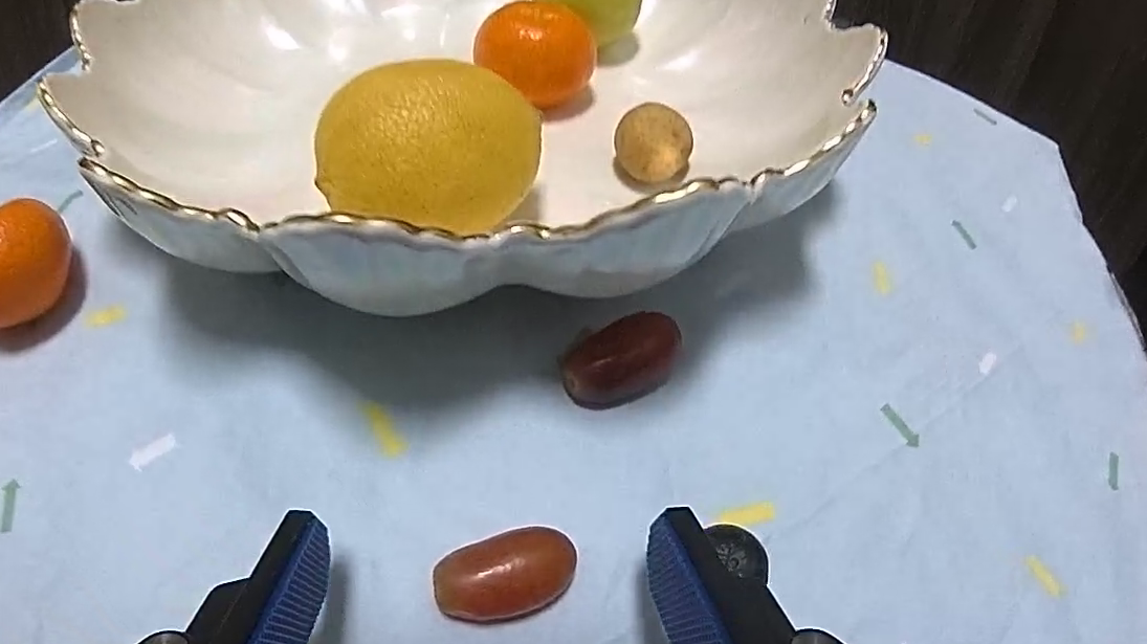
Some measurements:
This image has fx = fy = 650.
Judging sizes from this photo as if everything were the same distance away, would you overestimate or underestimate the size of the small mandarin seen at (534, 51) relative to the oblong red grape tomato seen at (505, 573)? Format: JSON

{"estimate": "underestimate"}

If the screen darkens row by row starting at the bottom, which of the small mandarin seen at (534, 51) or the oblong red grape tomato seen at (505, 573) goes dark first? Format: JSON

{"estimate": "the oblong red grape tomato"}

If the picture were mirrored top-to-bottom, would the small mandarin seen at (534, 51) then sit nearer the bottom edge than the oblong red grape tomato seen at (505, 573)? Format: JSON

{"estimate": "yes"}

